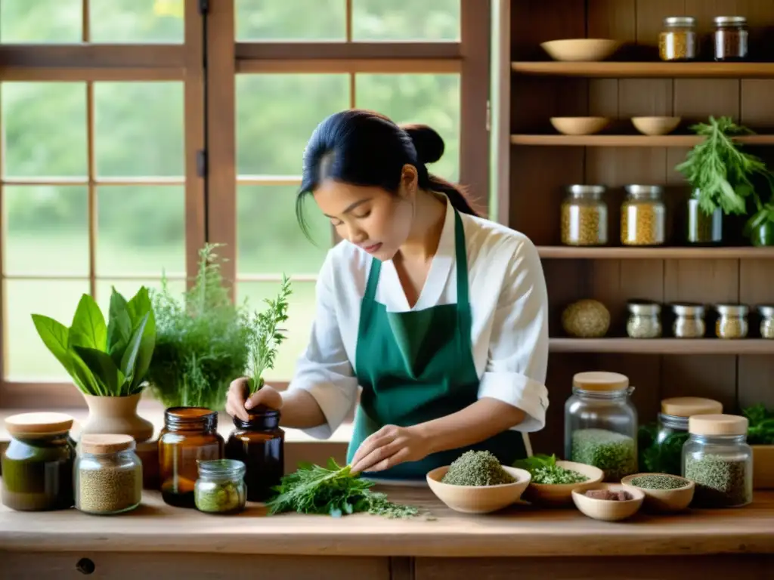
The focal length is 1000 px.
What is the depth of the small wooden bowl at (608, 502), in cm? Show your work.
Edge pixels: (571, 495), (643, 499)
True span ≈ 15.3 cm
Apparent span = √((643 - 571)² + (499 - 495)²) = 72 px
Depth = focal length · true span / apparent span = 1000 · 15.3 / 72 = 212.5 cm
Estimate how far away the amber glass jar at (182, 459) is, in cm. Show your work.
Edge pixels: (190, 406), (190, 508)
True span ≈ 22.4 cm
Apparent span = 508 - 406 = 102 px
Depth = focal length · true span / apparent span = 1000 · 22.4 / 102 = 219.6 cm
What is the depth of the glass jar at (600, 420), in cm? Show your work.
Edge pixels: (606, 371), (606, 480)
True span ≈ 28.0 cm
Apparent span = 480 - 371 = 109 px
Depth = focal length · true span / apparent span = 1000 · 28.0 / 109 = 256.9 cm
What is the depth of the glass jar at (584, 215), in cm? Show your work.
Edge pixels: (583, 184), (583, 246)
True span ≈ 19.6 cm
Apparent span = 246 - 184 = 62 px
Depth = focal length · true span / apparent span = 1000 · 19.6 / 62 = 316.1 cm
